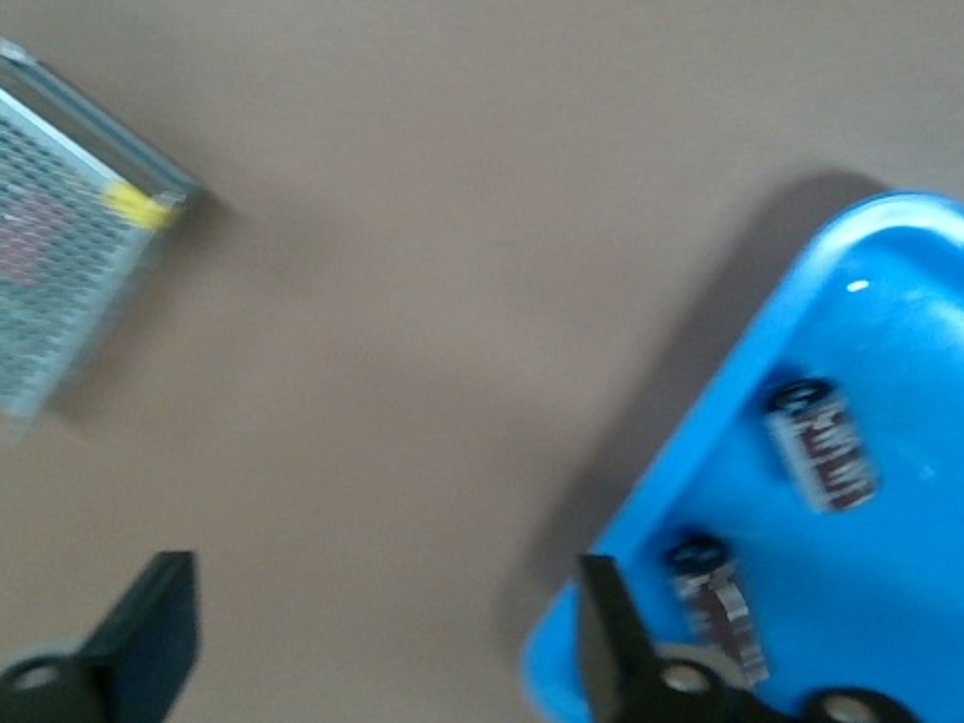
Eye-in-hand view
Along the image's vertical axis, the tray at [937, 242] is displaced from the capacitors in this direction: up.
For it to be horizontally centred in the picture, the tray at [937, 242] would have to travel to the left.
